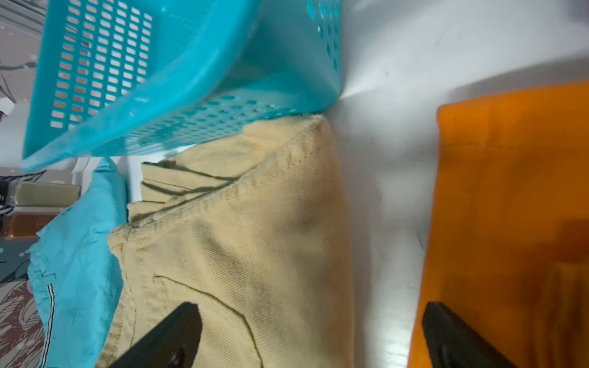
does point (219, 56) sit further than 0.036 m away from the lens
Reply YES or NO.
YES

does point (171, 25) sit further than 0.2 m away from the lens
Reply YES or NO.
YES

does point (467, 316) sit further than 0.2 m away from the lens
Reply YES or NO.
NO

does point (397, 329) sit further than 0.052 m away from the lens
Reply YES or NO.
YES

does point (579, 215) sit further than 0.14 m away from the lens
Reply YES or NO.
NO

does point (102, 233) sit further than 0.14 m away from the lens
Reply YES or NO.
YES

